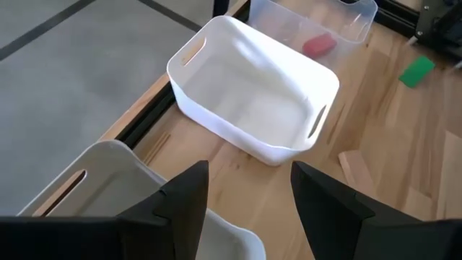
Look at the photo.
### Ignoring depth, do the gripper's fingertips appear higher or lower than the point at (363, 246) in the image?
The gripper's fingertips are higher in the image.

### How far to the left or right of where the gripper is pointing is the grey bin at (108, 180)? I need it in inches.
The arm's lateral step to align the jaws with the grey bin at (108, 180) is 6.2 in to the left.

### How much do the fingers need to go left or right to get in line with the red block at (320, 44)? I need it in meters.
With respect to the gripper tips, the lateral displacement of the red block at (320, 44) is 0.131 m to the right.

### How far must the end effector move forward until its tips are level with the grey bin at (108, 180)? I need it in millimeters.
The along-axis distance from the fingertips to the grey bin at (108, 180) works out to 141 mm.

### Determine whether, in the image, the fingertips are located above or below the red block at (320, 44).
In the image, the fingertips are below the red block at (320, 44).

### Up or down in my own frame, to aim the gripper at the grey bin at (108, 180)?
In the gripper's frame, pointing straight at the grey bin at (108, 180) requires the gripper to move down.

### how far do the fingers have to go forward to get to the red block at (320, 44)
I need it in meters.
Along where the gripper points, the separation between its tips and the red block at (320, 44) is 0.309 m.

